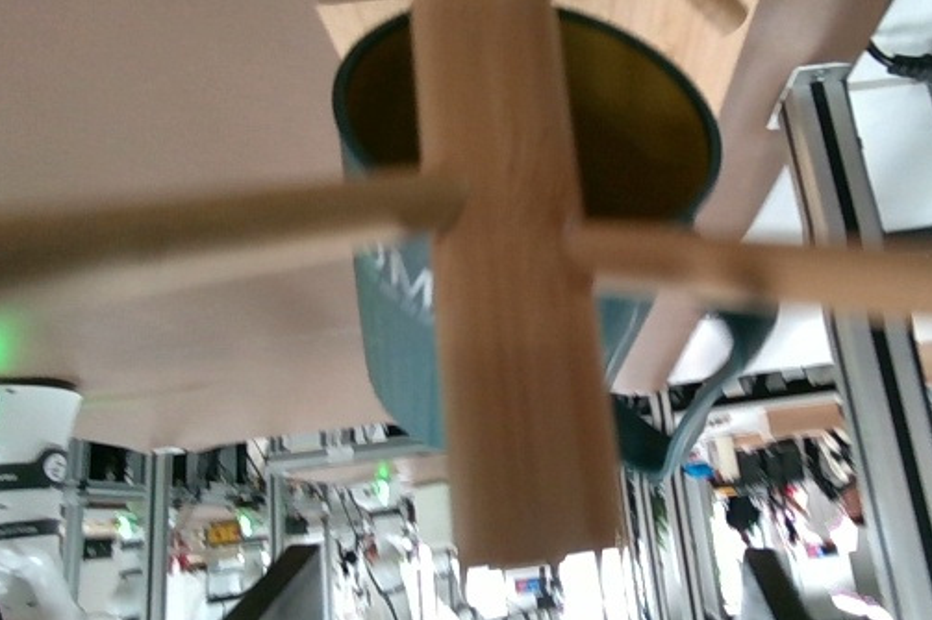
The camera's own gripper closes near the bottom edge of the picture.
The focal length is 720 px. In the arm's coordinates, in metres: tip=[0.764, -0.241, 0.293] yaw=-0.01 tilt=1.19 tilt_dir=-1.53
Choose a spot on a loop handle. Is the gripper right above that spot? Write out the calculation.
Loop handle: pixel (710, 395)
Where the gripper would land: above the image
Offset right in the image ≈ 0.052 m
Offset up in the image ≈ -0.008 m
Image right, in the arm's axes = (cos(yaw), sin(yaw)) = (cos(-0.01), sin(-0.01)) = (1.000, -0.010)
Image up, in the arm's axes = (-sin(yaw), cos(yaw)) = (0.010, 1.000)
Move = offset right * image right + offset up * image up = 0.052 * (1.000, -0.010) + (-0.008) * (0.010, 1.000) = (0.052, -0.009) m
Target = tip + move = (0.764, -0.241) + (0.052, -0.009) = (0.816, -0.250) m
Length of the move = sqrt(0.052^2 + (-0.009)^2) = 0.053 m
Lined up (within 0.02 m)? 0.053 >= 0.02, so no
